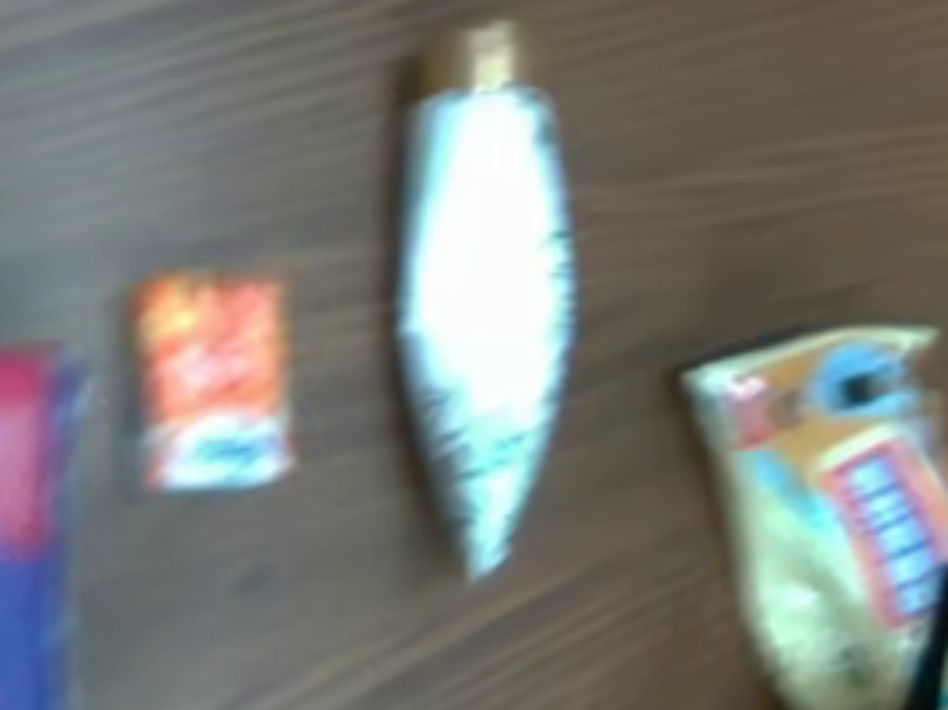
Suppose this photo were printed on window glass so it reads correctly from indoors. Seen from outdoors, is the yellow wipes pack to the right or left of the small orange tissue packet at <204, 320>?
Left.
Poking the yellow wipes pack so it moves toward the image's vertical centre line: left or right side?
Right.
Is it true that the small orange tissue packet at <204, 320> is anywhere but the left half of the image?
No.
